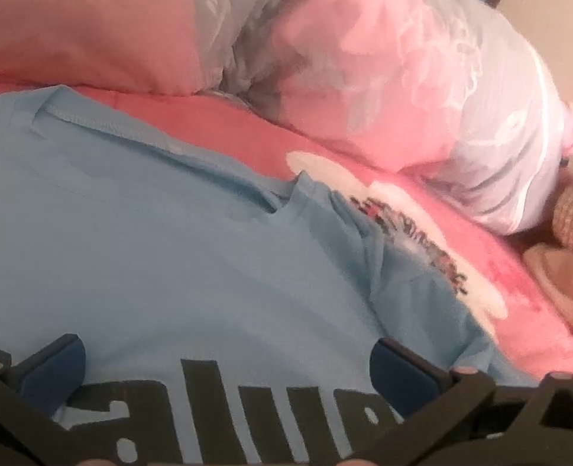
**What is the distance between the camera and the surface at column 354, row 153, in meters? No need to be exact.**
About 0.48 meters

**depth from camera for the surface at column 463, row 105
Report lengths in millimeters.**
About 423 millimeters

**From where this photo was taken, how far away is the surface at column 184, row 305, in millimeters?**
About 176 millimeters

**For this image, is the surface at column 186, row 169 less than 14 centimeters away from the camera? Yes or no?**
No

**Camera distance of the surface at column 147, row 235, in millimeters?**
About 200 millimeters

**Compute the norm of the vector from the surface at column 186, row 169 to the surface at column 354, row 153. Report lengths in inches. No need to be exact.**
About 10 inches

